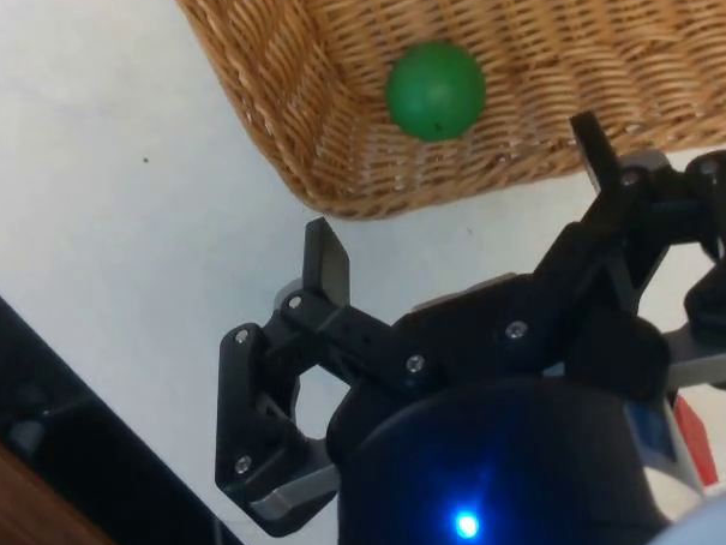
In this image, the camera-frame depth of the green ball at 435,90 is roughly 309 mm.
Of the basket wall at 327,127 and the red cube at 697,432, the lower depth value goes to the basket wall.
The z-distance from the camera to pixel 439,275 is 450 mm.
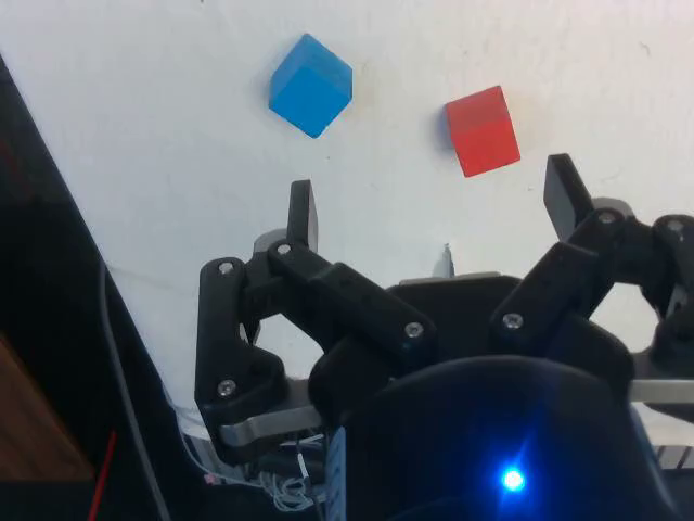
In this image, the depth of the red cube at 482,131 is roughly 546 mm.
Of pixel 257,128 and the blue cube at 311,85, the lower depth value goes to the blue cube at 311,85.
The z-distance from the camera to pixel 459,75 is 563 mm.
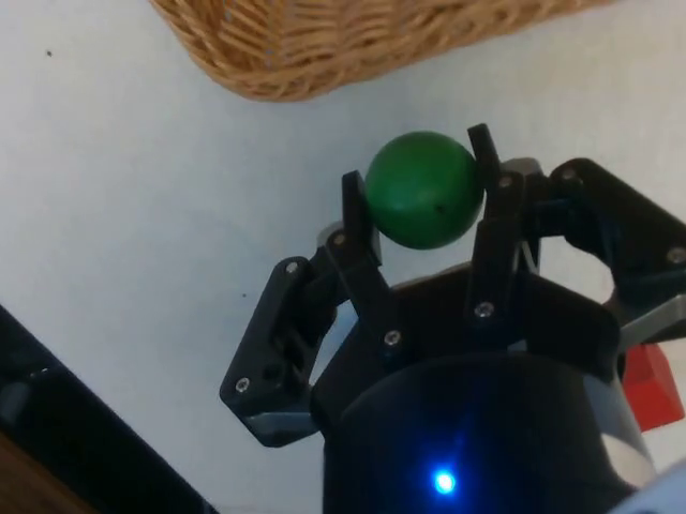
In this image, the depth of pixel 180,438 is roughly 575 mm.
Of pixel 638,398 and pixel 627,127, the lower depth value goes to pixel 627,127.
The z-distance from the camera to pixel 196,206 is 391 mm.
